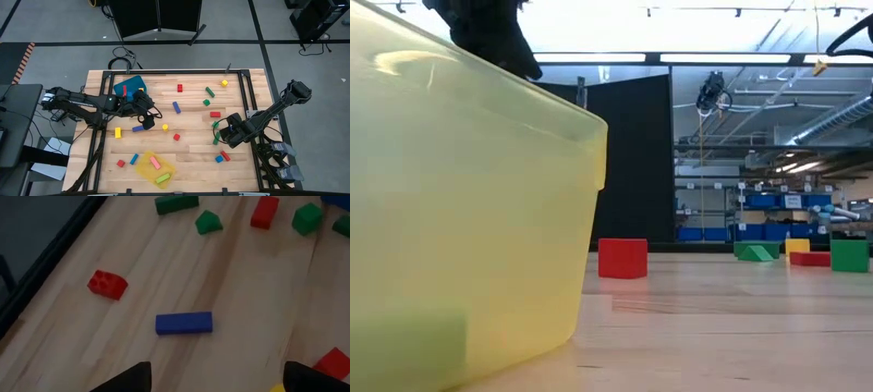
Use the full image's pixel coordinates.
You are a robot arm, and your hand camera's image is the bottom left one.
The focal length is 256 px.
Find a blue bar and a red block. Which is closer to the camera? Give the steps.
Blue bar: at (183, 322), depth ≈ 33.4 cm
Red block: at (334, 363), depth ≈ 27.8 cm
Compare the depths: 27.8 < 33.4
Closer to the camera: red block
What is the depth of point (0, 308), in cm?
37.1
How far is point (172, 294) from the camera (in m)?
0.376
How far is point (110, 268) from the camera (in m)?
0.409
